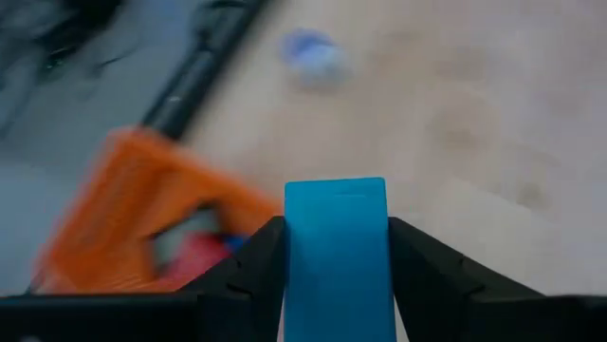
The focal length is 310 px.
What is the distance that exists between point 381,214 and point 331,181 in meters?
0.02

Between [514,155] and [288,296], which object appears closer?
[288,296]

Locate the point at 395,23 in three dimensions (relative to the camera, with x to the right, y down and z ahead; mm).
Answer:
(69, -117, 238)

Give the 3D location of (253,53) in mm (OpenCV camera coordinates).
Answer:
(-47, -108, 274)

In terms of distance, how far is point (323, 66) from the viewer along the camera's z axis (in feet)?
0.71

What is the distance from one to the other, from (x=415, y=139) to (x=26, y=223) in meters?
1.78

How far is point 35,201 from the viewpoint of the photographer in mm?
1393

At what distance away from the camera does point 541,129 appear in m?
0.18

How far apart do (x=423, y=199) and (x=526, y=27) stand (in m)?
0.14

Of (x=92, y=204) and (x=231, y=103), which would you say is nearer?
(x=92, y=204)

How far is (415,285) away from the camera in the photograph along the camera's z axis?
3.10 inches

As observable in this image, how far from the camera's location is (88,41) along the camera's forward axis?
5.406ft

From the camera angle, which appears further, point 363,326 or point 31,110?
point 31,110

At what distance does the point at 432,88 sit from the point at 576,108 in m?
0.08

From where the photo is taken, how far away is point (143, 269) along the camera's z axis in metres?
0.23

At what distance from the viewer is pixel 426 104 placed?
0.21 meters

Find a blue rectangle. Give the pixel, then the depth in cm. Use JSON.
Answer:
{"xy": [337, 252], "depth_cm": 9.3}

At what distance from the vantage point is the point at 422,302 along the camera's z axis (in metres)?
0.08
